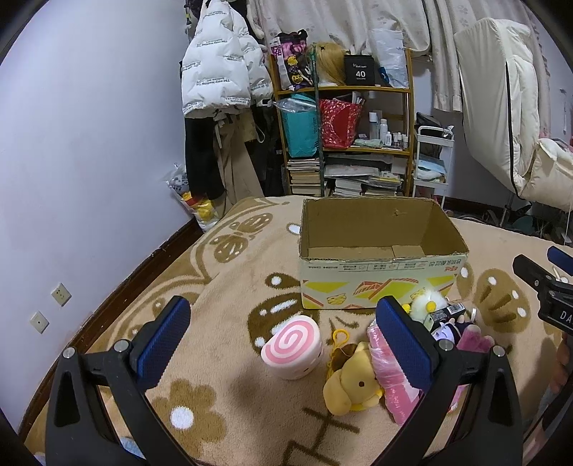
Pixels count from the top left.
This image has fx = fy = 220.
**Question:** How far do you reckon the pink swirl roll near x=292, y=346 is from the point at x=441, y=288 (millimeters)? Roughly is fine.
**Answer:** 234 mm

**Question:** The point at x=211, y=157 is how far from the crinkly pink packet near x=389, y=373 (millimeters)? Roughly is fine.
**Answer:** 1132 mm

**Question:** distance from the yellow plush dog near x=353, y=385 to the point at x=415, y=326 (millimeters)? Roughly is fine.
**Answer:** 171 mm

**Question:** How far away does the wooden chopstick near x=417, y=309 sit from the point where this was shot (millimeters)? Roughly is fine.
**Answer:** not found

**Question:** Where in the image can you see a patterned beige blanket?
**Answer:** x=229, y=287

